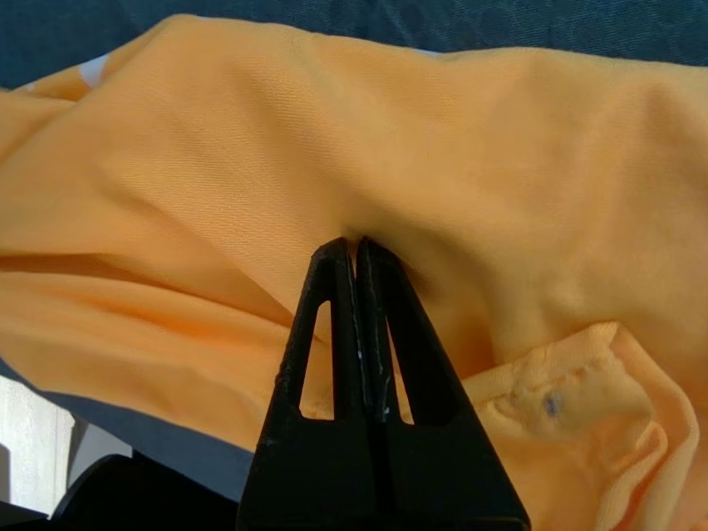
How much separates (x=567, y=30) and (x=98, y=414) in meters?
0.23

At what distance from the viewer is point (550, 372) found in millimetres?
116

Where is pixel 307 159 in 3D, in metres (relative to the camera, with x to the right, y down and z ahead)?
(-0.011, -0.025, 0.124)

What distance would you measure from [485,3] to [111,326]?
0.14m

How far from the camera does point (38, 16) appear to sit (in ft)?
0.49

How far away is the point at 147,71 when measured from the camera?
0.13 meters

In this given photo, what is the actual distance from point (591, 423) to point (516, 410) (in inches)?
0.59

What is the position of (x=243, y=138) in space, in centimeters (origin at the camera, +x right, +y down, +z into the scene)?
(-2.7, -3.1, 12.8)

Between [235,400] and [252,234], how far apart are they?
0.178 feet

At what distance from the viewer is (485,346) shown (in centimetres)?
12.9

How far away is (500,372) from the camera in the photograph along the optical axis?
0.391 feet

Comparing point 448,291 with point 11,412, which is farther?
point 11,412

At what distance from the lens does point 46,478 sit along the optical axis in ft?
3.97

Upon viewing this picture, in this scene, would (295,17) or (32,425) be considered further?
(32,425)

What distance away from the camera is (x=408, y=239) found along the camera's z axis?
4.78 inches

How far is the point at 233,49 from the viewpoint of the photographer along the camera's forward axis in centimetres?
12.2

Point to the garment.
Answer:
[518,183]

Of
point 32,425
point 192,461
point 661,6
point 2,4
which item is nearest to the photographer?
point 661,6
